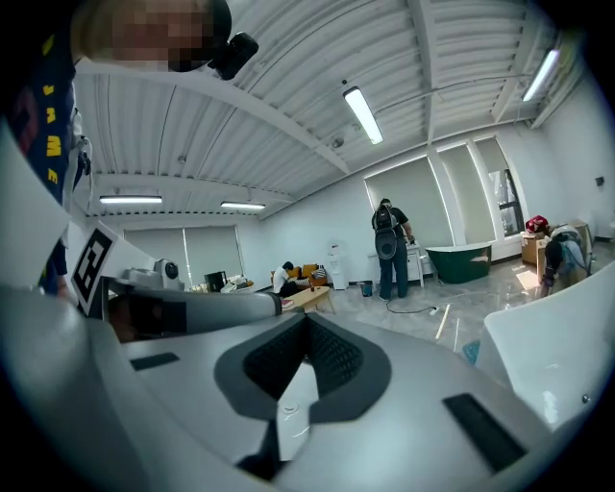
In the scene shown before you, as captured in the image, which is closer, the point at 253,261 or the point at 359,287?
the point at 359,287

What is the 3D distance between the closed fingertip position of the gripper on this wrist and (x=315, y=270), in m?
3.929

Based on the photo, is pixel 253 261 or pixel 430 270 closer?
pixel 430 270

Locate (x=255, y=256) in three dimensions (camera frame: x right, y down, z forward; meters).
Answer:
(-1.956, 0.509, 5.210)

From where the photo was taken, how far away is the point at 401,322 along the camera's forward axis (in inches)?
60.14

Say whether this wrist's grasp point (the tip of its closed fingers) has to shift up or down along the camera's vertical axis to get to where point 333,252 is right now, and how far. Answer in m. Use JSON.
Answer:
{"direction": "down", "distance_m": 0.198}

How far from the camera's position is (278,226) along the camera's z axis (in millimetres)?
4979

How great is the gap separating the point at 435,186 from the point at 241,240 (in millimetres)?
5895

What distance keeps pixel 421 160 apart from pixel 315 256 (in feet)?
11.932

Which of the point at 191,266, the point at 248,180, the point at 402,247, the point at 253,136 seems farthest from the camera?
the point at 191,266

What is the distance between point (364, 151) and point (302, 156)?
1.371 metres

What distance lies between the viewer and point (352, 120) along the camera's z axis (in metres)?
1.805

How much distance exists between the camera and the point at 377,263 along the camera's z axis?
9.178 feet

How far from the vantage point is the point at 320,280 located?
12.581ft

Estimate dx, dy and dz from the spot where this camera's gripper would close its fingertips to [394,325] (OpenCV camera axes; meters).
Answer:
(1.109, 0.998, 1.419)

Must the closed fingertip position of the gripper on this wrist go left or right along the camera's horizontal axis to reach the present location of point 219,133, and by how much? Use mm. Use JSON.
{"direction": "left", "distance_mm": 1178}

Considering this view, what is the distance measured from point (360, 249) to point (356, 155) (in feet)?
7.234

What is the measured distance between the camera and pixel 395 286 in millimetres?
2635

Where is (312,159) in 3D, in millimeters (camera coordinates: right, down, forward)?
(111, -1727, 2784)

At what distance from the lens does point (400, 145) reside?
2432 millimetres

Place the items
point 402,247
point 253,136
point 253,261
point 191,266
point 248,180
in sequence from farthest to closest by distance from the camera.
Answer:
1. point 253,261
2. point 191,266
3. point 248,180
4. point 402,247
5. point 253,136

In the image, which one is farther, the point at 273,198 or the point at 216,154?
the point at 273,198

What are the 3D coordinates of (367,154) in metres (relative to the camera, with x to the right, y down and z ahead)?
(1.350, -1.987, 2.823)

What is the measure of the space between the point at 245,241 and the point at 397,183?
5055 millimetres

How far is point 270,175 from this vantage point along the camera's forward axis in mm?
2998

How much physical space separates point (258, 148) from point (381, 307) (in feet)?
10.763

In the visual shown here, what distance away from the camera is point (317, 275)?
3792 millimetres
